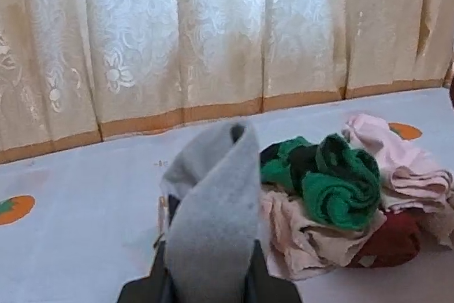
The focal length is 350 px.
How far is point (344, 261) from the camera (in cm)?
24.2
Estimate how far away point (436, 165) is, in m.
0.252
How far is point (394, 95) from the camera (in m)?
0.704
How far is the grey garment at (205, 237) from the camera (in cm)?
9.8
